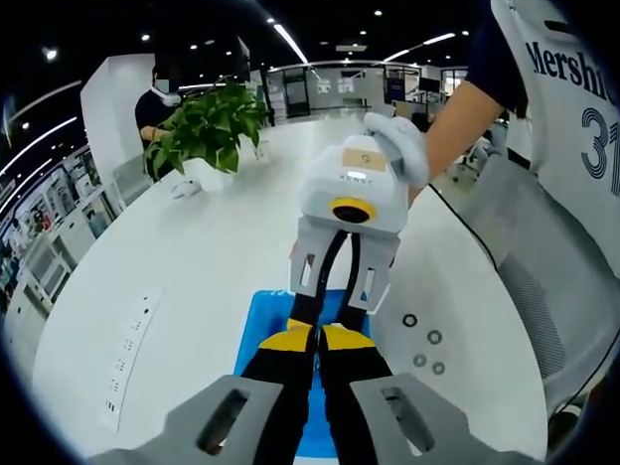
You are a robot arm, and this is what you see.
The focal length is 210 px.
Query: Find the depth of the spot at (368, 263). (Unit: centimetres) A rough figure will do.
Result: 16 centimetres
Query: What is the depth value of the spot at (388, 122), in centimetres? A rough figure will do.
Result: 12 centimetres
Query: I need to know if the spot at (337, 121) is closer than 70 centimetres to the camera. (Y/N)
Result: N
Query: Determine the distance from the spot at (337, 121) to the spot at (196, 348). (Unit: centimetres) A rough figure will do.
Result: 157 centimetres
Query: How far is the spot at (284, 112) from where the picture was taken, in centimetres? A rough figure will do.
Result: 570 centimetres
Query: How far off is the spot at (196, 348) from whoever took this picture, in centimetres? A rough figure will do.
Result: 22 centimetres
